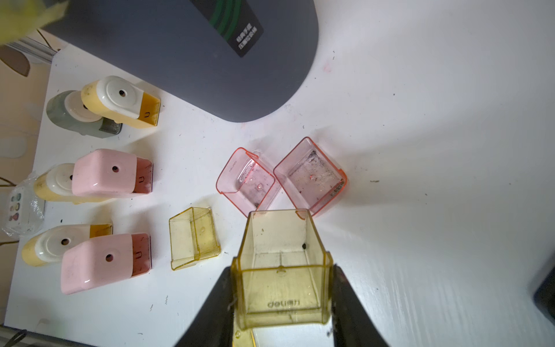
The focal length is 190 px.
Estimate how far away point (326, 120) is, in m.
0.217
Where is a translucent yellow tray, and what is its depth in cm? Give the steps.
Pixel: (193, 240)
Edges: (170, 241), (215, 231)
Apparent span = √((215 − 170)² + (241 − 231)²) = 46 px
Actual span ≈ 6.2 cm
Distance from the camera = focal length × actual span / apparent span = 190 × 6.2 / 46 = 25.6 cm
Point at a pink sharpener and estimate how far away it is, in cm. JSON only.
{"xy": [108, 259], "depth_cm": 24.4}
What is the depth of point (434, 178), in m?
0.170
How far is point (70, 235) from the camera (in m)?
0.289
